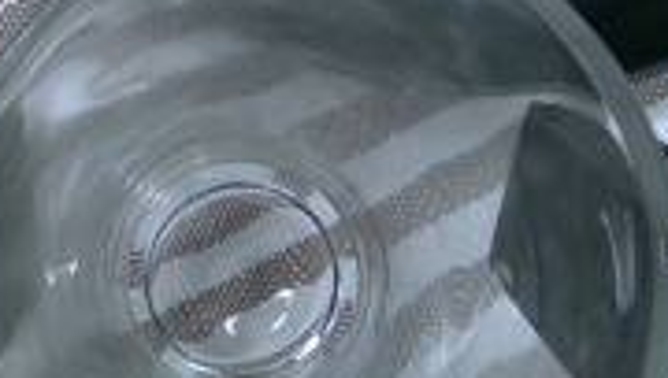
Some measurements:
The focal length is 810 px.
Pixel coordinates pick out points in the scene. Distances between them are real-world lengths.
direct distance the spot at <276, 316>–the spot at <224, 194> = 2.9 cm
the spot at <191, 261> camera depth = 18.0 cm
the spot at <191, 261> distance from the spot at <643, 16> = 12.2 cm
